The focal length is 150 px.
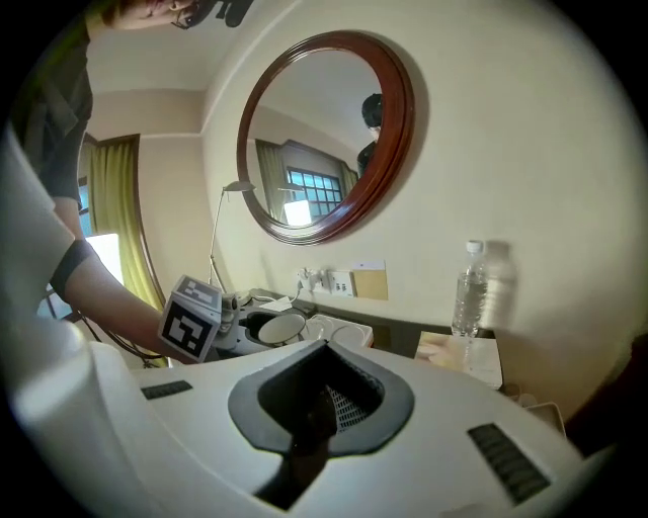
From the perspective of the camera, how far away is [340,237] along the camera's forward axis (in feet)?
1.47

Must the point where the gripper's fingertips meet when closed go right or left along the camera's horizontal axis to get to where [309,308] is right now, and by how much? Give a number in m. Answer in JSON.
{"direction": "left", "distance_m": 0.062}

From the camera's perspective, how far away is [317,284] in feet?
1.83

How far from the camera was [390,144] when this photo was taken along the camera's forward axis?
265 mm

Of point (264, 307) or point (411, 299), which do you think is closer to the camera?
point (411, 299)

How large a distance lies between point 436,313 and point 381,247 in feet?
0.74

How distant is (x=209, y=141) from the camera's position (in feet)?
2.96

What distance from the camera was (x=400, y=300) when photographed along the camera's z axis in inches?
15.25

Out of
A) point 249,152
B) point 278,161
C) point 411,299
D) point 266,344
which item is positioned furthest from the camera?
point 249,152

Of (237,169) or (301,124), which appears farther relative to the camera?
(237,169)

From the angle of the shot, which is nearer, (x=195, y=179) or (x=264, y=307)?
(x=264, y=307)

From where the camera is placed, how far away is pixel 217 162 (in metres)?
0.86

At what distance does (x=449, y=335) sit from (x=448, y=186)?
321mm

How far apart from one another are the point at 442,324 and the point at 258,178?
2.838 ft

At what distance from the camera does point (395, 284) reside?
1.264 feet

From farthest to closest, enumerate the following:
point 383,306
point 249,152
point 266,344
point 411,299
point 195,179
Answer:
point 195,179
point 249,152
point 383,306
point 411,299
point 266,344

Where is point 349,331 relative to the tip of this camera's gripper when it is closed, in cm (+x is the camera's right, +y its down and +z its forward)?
(6.3, 11.7, 24.5)

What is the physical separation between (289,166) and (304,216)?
19.4 cm

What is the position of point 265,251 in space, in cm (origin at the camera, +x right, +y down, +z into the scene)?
(-30.8, -5.2, 73.8)

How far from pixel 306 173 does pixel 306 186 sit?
4.3 centimetres

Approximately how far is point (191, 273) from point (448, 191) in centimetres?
163.5

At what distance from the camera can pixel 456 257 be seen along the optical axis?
276mm

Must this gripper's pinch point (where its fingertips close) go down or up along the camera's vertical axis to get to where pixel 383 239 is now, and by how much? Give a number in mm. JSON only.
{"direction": "up", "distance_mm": 110}

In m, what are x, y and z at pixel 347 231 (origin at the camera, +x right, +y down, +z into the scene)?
(0.060, -0.087, 0.425)

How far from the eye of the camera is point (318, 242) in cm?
47.8

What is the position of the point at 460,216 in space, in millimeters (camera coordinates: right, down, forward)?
(276, -95, 249)

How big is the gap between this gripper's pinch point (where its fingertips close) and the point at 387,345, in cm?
30.3
